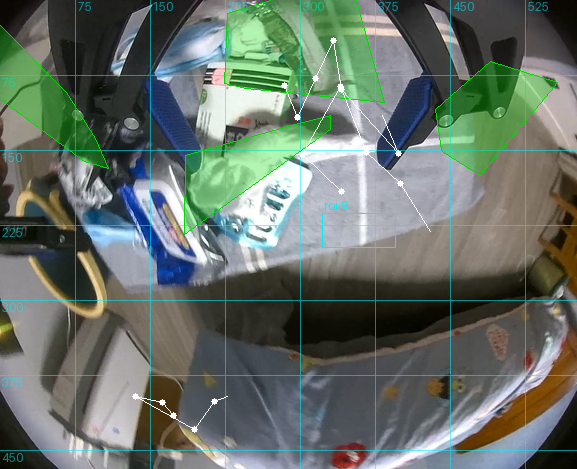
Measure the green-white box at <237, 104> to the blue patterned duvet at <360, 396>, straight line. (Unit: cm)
About 53.2 centimetres
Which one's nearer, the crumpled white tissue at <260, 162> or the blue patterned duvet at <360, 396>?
The crumpled white tissue
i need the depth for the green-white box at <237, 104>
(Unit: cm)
About 14.6 centimetres
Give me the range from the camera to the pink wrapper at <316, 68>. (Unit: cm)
About 12.9 centimetres
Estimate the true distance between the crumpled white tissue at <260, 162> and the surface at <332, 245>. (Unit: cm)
About 13.5 centimetres
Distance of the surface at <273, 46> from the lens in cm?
About 13.4 centimetres
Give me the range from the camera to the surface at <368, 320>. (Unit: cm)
About 68.5 centimetres
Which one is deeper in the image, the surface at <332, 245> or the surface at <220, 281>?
The surface at <220, 281>
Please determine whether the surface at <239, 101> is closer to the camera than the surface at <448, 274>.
Yes
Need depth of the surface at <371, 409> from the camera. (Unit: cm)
About 33.4 centimetres
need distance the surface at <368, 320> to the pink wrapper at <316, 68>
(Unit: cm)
About 74.4 centimetres
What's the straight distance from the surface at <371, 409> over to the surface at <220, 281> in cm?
About 49.4 centimetres
